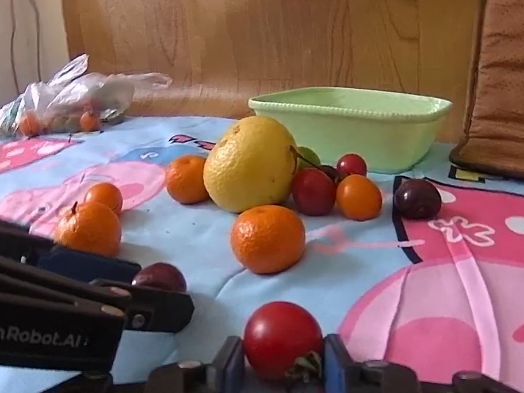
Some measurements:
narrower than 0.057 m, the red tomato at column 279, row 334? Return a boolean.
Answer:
True
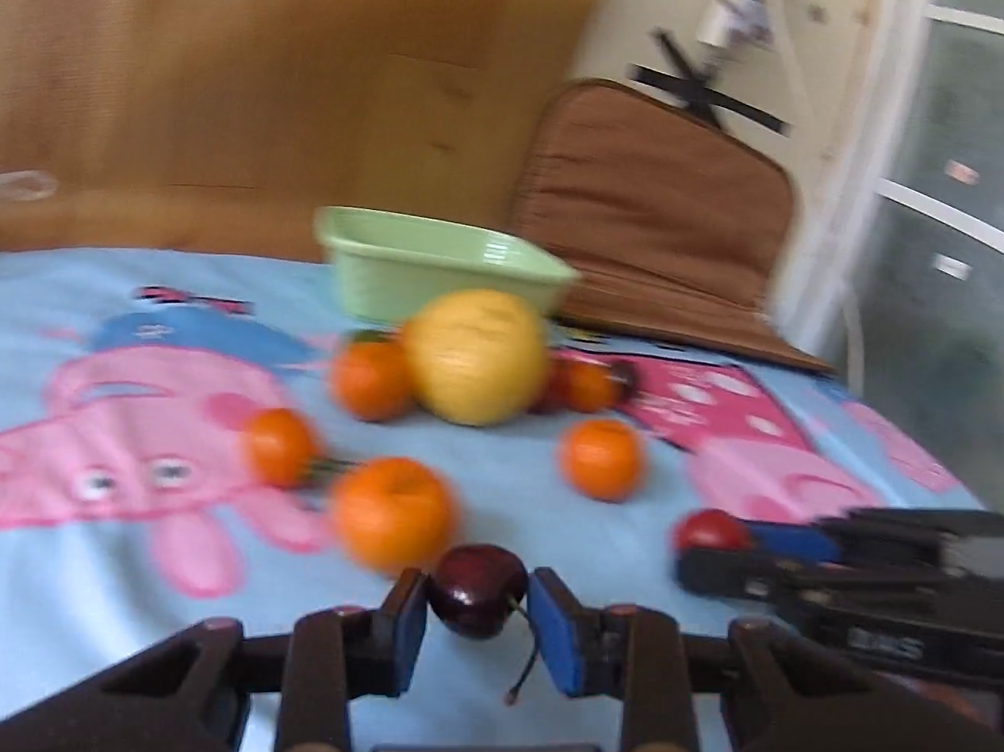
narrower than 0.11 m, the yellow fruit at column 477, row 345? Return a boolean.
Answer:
True
